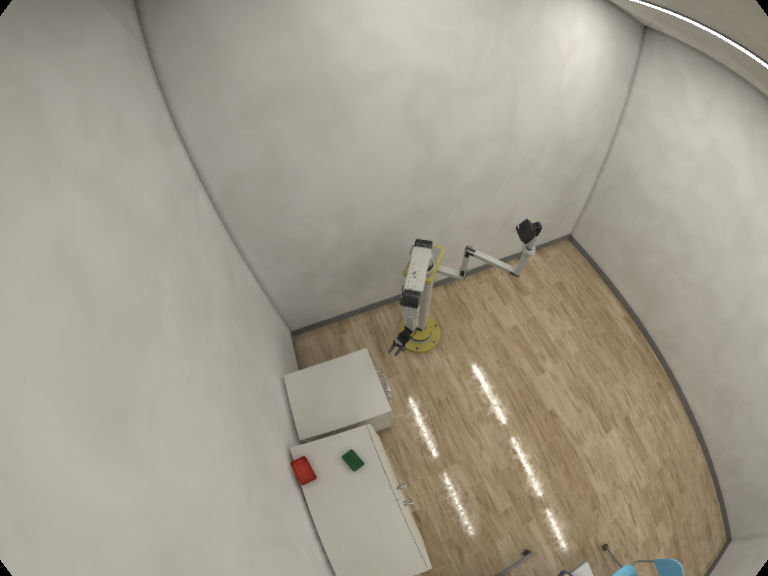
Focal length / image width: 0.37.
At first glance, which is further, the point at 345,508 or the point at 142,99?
the point at 345,508

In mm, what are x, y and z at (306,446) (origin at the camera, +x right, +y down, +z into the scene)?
(-374, 764, 1186)

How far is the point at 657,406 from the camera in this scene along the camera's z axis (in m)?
1.687

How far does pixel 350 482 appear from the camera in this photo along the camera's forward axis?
108.1cm

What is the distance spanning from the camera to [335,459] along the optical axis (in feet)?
3.768

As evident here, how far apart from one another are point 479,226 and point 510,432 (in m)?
1.672

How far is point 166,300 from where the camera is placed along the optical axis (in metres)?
0.654

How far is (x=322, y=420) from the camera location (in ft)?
4.746

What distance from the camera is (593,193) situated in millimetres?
2383

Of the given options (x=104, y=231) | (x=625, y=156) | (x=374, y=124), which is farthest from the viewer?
(x=625, y=156)

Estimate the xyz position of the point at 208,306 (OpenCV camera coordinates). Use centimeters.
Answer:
(-67.1, 7.1, 94.0)

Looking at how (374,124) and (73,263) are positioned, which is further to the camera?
(374,124)

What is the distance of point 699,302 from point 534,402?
1.895 m

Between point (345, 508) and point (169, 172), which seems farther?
point (345, 508)

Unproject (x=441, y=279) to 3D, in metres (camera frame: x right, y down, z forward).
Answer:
(0.540, -0.080, 2.625)

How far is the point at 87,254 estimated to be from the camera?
1.152 ft

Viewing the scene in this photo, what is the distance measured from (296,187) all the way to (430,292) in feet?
3.480

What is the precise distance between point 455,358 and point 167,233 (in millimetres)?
2137

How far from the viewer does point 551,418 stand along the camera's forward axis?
1854mm

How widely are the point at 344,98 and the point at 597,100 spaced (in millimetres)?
2037

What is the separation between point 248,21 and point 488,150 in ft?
5.100

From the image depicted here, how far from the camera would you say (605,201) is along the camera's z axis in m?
2.263

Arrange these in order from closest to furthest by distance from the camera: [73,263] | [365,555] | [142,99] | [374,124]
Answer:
[73,263], [142,99], [365,555], [374,124]
